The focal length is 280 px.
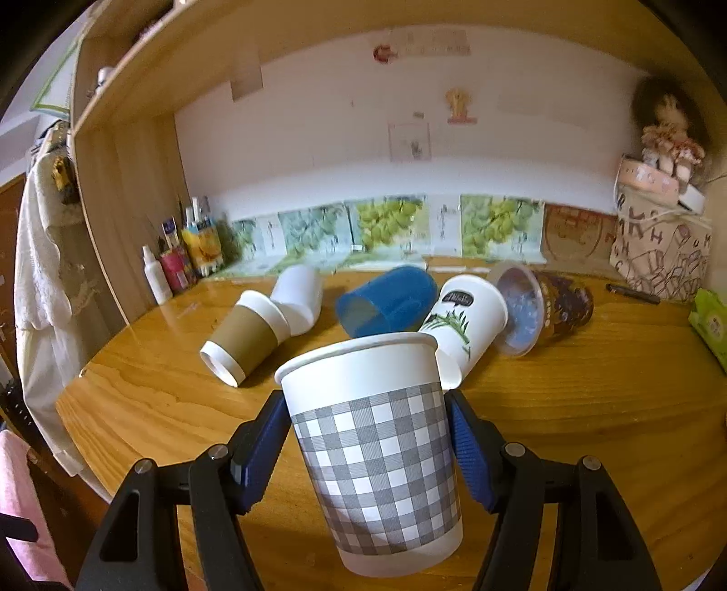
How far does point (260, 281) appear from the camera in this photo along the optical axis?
1.603 feet

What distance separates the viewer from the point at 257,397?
0.807 feet

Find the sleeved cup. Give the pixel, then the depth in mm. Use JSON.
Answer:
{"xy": [248, 334], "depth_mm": 251}

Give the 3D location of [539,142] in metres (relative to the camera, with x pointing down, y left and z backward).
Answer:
(-0.296, -0.284, -0.331)

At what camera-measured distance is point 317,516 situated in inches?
5.84

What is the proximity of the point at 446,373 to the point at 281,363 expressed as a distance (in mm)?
170

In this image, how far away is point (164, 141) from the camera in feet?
1.42

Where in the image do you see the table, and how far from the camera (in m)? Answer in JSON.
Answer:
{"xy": [567, 409], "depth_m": 0.181}

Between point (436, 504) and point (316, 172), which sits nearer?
point (436, 504)

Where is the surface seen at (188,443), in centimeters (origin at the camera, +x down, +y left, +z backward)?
(11.2, 16.5, -20.1)

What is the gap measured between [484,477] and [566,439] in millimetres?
154

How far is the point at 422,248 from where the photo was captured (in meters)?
0.50

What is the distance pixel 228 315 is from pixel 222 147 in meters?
0.47

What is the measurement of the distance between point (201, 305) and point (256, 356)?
0.913ft

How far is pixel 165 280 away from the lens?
0.49 meters

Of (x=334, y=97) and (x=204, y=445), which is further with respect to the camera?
(x=334, y=97)

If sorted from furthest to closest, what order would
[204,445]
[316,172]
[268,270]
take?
[268,270], [316,172], [204,445]

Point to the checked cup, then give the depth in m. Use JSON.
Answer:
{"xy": [372, 454], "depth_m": 0.080}

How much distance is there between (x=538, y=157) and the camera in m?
0.35

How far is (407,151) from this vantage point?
41.0 centimetres
